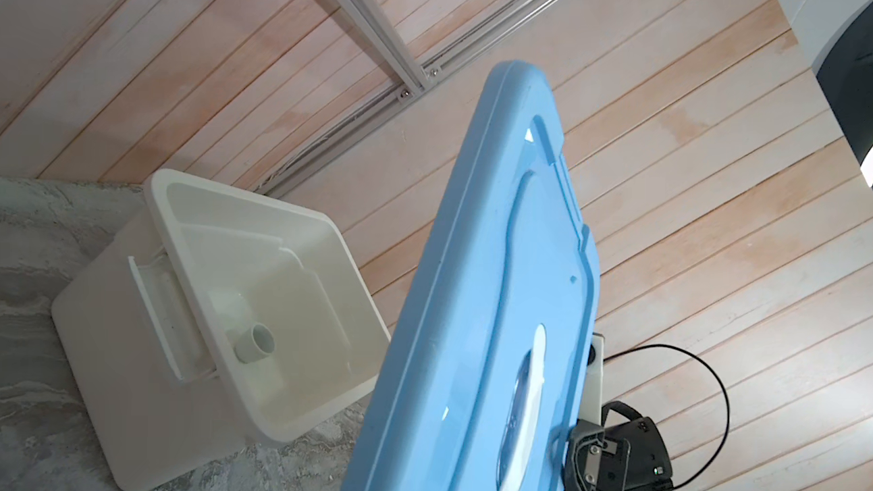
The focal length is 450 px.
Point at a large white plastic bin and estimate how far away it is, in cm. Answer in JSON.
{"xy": [118, 358], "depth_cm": 37.6}
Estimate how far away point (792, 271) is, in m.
0.77
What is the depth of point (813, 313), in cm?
77.2
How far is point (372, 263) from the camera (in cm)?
89.5
